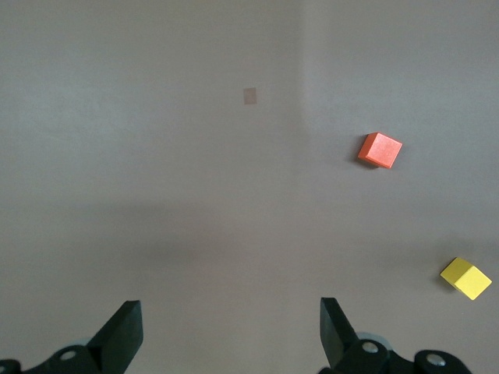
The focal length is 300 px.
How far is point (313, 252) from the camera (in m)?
0.60
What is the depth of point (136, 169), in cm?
58.9
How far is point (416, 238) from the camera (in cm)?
59.3
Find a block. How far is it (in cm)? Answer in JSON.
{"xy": [461, 273], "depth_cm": 55.9}
